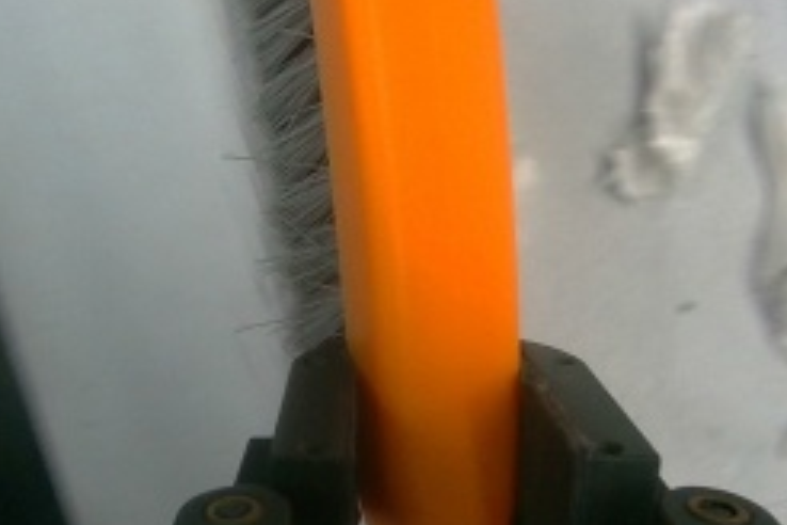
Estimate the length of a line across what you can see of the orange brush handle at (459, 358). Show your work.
Real size ≈ 2.1 cm
Opposite edges: (359, 371), (515, 351)
Size in the image = sqrt((515 - 359)^2 + (371 - 351)^2) = 157 px
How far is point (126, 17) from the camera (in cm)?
16.0
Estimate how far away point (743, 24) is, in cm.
15.8
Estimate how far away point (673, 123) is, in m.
0.159
